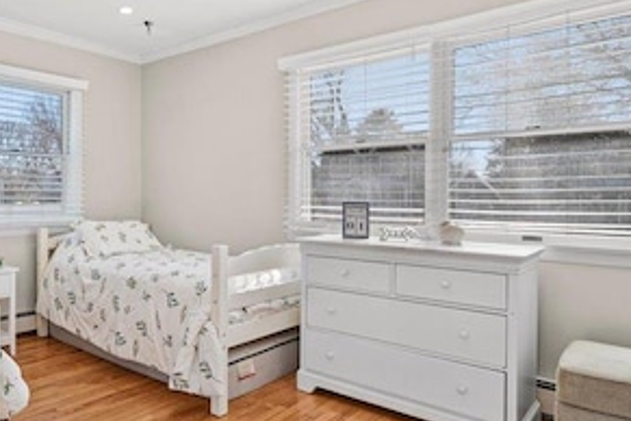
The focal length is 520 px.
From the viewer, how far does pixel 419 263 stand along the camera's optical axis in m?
2.68

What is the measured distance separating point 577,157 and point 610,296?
0.68 metres

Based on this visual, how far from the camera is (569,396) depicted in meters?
2.34

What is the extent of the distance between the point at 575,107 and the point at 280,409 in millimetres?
2122

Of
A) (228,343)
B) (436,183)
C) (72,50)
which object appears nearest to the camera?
(228,343)

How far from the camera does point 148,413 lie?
258 cm

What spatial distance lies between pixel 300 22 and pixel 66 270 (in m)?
2.46

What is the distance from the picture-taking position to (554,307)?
2.89 metres

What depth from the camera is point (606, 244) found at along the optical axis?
2778mm

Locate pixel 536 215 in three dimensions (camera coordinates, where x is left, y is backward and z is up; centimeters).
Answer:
(-108, -296, -2)

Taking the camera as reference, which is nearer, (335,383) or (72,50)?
(335,383)

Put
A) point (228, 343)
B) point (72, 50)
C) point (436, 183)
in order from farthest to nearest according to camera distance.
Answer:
point (72, 50) → point (436, 183) → point (228, 343)

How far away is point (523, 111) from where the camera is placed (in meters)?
2.98

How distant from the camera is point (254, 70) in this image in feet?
12.9

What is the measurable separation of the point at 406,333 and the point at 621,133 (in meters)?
1.37

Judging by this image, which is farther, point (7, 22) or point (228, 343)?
point (7, 22)

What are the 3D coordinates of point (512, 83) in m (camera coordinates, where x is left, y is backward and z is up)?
(-0.99, -3.00, 0.68)

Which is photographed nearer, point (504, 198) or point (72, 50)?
point (504, 198)

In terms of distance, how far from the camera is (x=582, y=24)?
284 cm

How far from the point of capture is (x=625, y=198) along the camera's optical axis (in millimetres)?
2771

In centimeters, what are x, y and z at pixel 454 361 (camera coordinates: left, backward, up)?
(-60, -261, -70)

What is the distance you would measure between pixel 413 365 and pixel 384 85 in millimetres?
1701

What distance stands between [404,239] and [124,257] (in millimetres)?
2011
